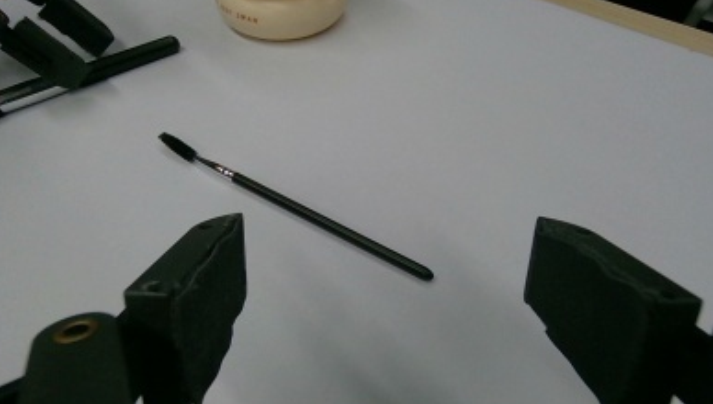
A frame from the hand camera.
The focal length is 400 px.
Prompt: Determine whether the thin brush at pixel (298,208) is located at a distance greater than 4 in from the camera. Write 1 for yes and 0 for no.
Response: 1

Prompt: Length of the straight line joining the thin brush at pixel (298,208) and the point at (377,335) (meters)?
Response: 0.075 m

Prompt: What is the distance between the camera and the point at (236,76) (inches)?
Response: 11.0 in

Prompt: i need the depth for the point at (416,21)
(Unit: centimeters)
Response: 32.8 cm

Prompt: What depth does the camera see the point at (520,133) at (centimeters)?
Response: 24.1 cm

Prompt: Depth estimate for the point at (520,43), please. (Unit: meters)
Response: 0.308 m

